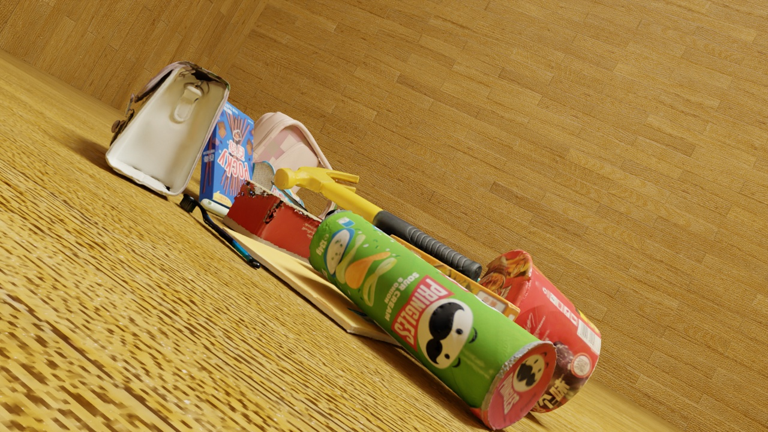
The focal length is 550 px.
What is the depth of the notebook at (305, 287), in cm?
54.9
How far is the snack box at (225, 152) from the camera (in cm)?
77.5
